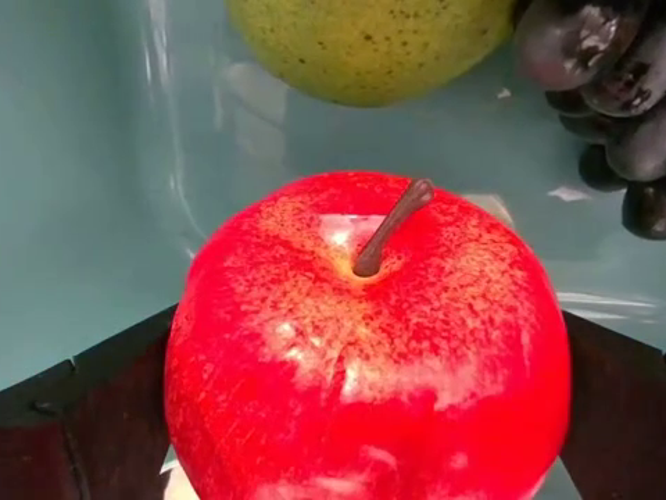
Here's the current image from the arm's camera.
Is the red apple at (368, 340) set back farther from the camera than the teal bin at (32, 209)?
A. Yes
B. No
B. No
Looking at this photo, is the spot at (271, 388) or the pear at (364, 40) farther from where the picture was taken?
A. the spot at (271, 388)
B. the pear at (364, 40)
B. the pear at (364, 40)
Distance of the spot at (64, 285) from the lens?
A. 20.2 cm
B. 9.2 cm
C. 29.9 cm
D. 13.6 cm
D. 13.6 cm
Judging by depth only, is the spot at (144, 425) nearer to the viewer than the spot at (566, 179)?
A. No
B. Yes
B. Yes
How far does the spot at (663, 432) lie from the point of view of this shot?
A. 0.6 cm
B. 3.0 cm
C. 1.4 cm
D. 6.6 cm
D. 6.6 cm
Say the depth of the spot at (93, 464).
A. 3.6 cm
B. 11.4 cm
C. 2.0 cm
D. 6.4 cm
D. 6.4 cm
